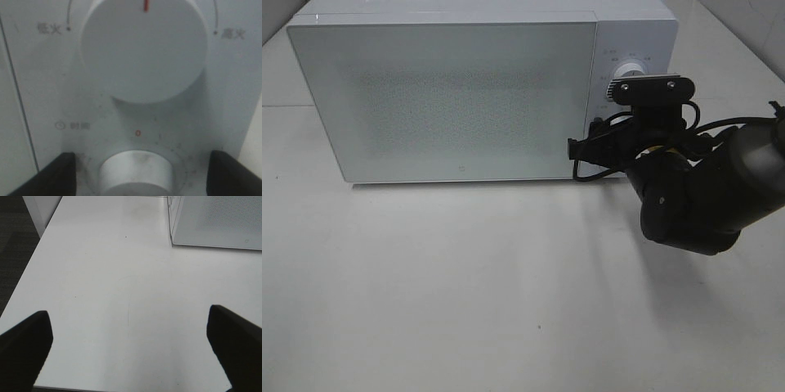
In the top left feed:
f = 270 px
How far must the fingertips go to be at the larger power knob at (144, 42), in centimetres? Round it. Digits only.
6
